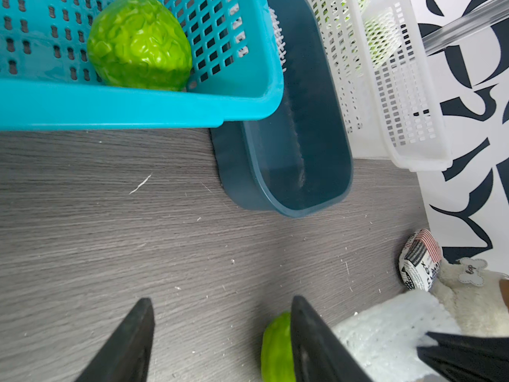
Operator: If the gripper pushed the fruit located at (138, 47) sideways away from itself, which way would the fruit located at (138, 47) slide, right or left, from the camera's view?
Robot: Left.
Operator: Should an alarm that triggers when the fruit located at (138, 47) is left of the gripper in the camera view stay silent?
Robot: No.
